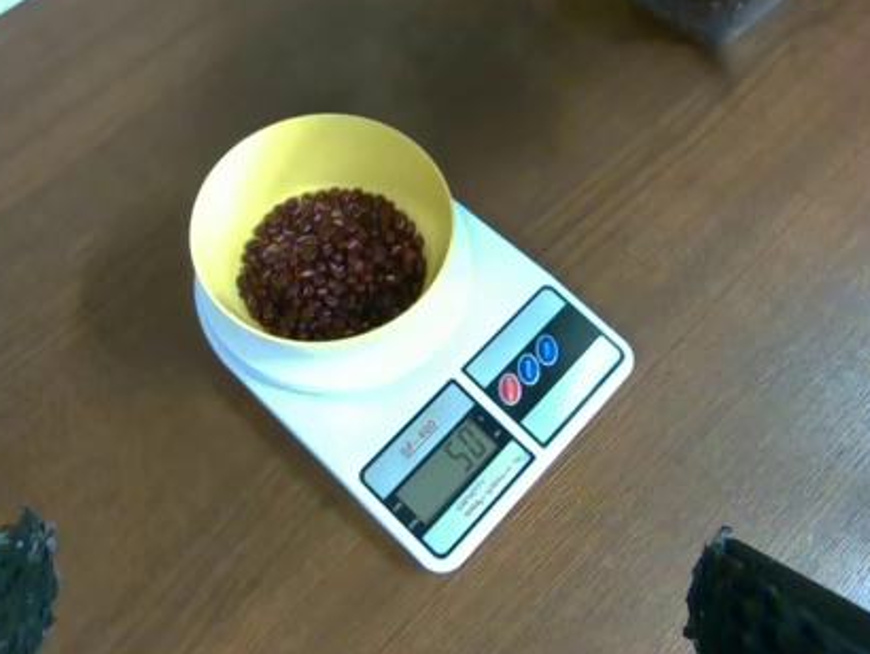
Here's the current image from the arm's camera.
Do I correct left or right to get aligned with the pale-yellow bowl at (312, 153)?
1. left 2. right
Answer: 1.
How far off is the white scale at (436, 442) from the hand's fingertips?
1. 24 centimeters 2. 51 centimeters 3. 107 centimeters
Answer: 1.
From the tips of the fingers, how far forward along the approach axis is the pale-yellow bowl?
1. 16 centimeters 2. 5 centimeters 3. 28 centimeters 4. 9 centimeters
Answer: 3.
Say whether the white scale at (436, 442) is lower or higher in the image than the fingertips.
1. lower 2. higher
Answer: 2.
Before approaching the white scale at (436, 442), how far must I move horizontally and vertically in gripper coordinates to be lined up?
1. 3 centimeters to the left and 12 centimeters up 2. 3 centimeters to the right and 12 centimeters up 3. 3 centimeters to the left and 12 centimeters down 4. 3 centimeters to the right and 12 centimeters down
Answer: 4.
